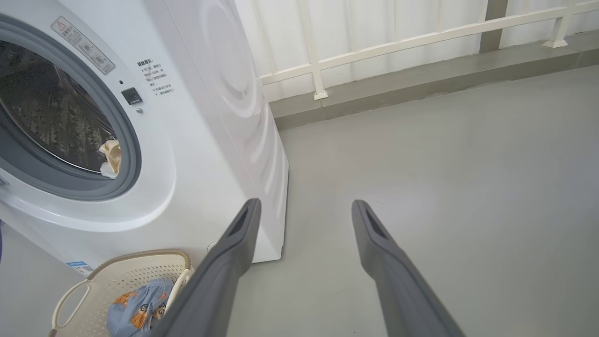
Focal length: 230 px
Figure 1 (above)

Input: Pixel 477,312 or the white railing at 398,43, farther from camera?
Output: The white railing at 398,43.
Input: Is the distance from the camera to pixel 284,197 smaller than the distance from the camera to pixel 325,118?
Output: Yes.
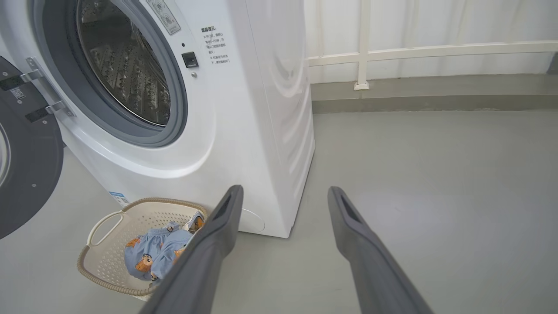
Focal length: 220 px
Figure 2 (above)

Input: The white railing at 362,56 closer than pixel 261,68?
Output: No.
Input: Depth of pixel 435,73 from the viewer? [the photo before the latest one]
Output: 108 centimetres.
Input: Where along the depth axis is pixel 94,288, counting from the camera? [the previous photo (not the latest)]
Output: 52 centimetres.
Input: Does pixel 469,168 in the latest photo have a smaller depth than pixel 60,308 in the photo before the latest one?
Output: No.
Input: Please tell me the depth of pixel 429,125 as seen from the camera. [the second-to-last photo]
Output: 88 centimetres.
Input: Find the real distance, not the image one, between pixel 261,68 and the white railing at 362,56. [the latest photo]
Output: 82 centimetres.
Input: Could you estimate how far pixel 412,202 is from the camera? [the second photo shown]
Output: 59 centimetres.
